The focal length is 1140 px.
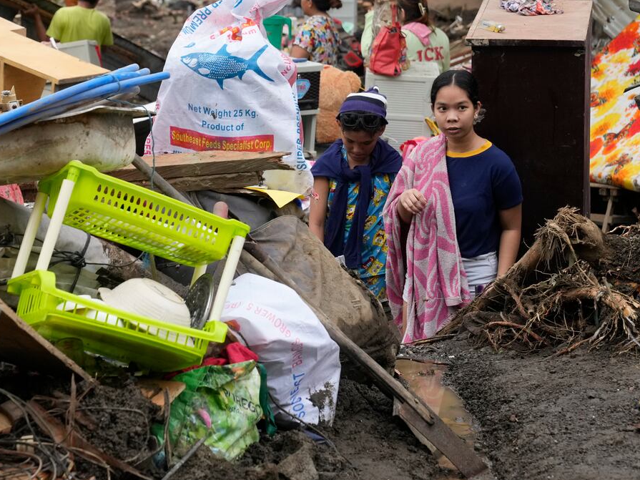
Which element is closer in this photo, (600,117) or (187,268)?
(187,268)

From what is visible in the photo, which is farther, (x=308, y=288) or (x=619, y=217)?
(x=619, y=217)

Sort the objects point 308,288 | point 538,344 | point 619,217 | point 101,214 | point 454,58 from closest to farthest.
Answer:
point 101,214
point 308,288
point 538,344
point 619,217
point 454,58

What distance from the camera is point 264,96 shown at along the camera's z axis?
565 centimetres

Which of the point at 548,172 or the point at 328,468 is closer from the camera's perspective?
the point at 328,468

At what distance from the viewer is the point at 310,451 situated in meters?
4.25

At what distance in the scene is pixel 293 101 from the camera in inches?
228

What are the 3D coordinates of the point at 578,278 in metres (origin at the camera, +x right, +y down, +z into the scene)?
(1.35, 0.20, 5.95)

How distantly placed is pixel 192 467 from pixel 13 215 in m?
1.35

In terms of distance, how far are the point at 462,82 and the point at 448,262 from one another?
1.02 meters

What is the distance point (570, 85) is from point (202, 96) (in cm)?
219

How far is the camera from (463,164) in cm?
615

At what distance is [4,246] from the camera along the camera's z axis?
14.3 ft

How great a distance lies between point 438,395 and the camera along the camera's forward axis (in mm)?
5651

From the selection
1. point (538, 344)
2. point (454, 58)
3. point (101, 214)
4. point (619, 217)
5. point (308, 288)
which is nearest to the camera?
point (101, 214)

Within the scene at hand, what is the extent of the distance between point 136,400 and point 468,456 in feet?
5.28

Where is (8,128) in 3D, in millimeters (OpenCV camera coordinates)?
(-1020, -365, 3702)

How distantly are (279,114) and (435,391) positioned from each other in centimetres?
159

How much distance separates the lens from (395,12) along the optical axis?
35.5ft

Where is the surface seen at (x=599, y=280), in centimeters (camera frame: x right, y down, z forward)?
(149, 22, 607)

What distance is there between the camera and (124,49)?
37.9 feet

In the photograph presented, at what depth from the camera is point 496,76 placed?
660cm

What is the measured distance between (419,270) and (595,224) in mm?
996
